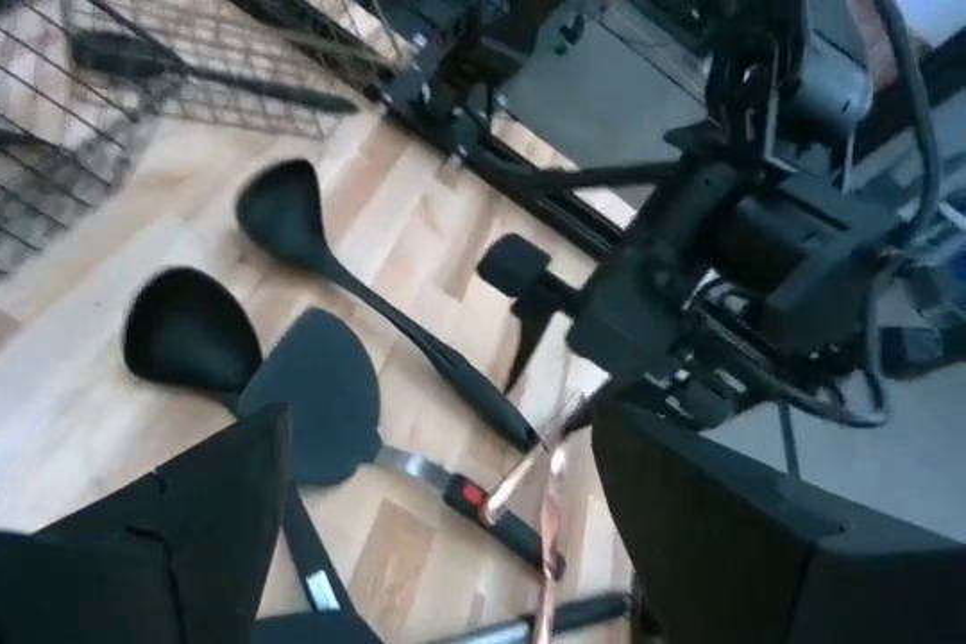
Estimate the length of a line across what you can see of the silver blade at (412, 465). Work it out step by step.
Real size ~ 5.5 cm
Opposite edges: (380, 452), (447, 481)
Size in the image = sqrt((447 - 380)**2 + (481 - 452)**2) = 73 px
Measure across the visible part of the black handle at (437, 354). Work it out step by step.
Real size ~ 20.4 cm
Opposite edges: (362, 283), (532, 444)
Size in the image = sqrt((532 - 362)**2 + (444 - 283)**2) = 234 px
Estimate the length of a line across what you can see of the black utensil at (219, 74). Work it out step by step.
Real size ~ 25.7 cm
Opposite edges: (70, 45), (349, 100)
Size in the image = sqrt((349 - 70)**2 + (100 - 45)**2) = 284 px
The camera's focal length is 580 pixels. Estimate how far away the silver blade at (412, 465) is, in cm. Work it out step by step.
Depth = focal length * real size / size in the image = 580 * 5.5 / 73 = 43.7 cm
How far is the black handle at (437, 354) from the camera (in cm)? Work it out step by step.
Depth = focal length * real size / size in the image = 580 * 20.4 / 234 = 50.6 cm
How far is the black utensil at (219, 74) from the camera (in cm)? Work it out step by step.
Depth = focal length * real size / size in the image = 580 * 25.7 / 284 = 52.5 cm
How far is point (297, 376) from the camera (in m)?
0.407
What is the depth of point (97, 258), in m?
0.418
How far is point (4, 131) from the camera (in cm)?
43.3
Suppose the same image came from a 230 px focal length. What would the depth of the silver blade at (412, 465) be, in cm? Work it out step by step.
Depth = focal length * real size / size in the image = 230 * 5.5 / 73 = 17.3 cm
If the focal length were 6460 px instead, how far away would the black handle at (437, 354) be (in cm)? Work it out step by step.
Depth = focal length * real size / size in the image = 6460 * 20.4 / 234 = 563.2 cm
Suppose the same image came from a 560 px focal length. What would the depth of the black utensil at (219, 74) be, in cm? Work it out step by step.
Depth = focal length * real size / size in the image = 560 * 25.7 / 284 = 50.7 cm
